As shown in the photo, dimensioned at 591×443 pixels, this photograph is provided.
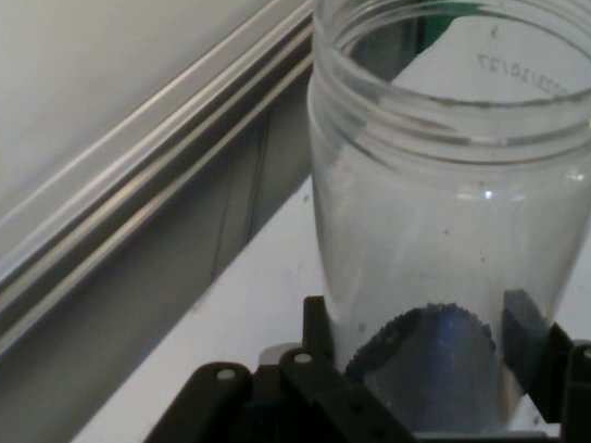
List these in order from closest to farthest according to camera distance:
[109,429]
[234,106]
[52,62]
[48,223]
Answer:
[109,429]
[48,223]
[52,62]
[234,106]

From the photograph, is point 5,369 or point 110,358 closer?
point 5,369

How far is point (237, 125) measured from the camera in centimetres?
57.4

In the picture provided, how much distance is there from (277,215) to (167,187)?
14.1 cm

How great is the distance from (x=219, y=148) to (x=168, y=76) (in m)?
0.078

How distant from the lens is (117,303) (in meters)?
0.611

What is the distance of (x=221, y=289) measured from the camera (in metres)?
0.380

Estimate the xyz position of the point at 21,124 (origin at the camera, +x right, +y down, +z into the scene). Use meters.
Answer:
(-0.202, -0.072, 0.489)

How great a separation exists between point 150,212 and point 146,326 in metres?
0.205

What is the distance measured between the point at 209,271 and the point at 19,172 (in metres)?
0.291

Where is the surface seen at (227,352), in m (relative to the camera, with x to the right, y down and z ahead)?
(-0.036, 0.070, 0.350)

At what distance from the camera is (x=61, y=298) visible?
1.498ft

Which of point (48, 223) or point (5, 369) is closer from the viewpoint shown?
point (48, 223)

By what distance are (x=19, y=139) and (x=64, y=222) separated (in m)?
0.094

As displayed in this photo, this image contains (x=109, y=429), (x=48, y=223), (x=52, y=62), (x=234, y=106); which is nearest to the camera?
(x=109, y=429)

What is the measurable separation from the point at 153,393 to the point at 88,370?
11.94 inches

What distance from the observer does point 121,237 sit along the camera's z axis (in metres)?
0.487

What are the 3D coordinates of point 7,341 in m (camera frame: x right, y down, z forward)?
(-0.188, 0.078, 0.434)

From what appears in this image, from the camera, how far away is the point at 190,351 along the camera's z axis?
35.4 centimetres

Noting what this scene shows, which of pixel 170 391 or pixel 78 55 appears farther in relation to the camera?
pixel 78 55

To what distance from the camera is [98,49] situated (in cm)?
52.3

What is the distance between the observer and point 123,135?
1.654 feet

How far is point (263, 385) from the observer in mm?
143
